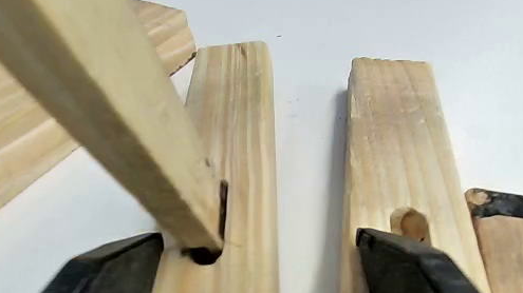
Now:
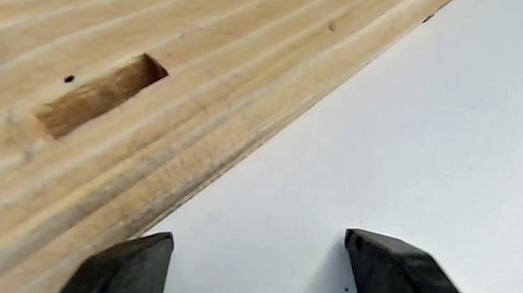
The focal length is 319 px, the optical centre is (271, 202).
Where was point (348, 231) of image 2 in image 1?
on the gripper
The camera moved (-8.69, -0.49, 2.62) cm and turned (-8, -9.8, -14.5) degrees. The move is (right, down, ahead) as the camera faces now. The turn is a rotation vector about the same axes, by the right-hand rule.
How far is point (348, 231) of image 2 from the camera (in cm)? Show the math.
Same point in image 1: it moves with the camera, so can't triangulate
Estimated depth ≈ 10.3 cm
